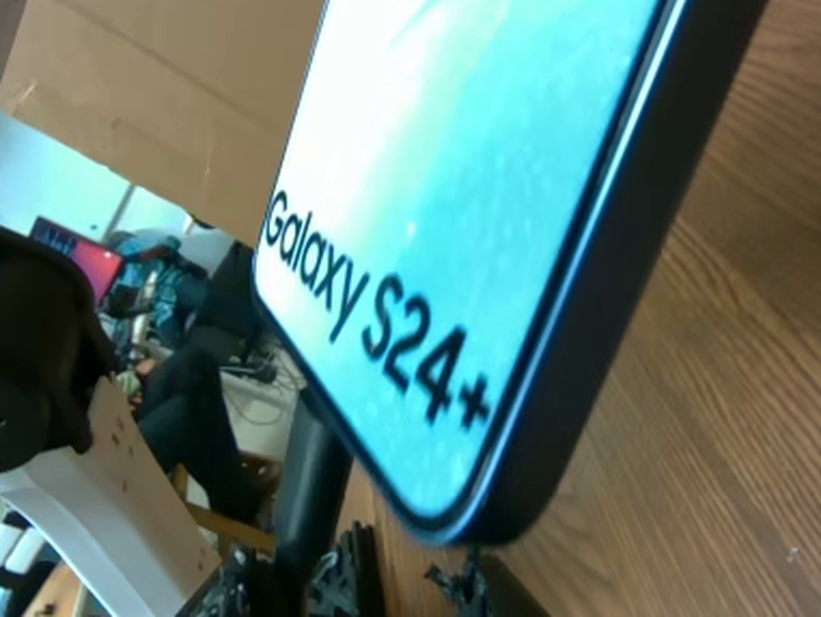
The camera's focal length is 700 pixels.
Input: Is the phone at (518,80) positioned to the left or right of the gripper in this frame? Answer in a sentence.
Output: The answer is right.
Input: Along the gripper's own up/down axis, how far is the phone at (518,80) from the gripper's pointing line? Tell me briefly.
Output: A correction of 65mm up.
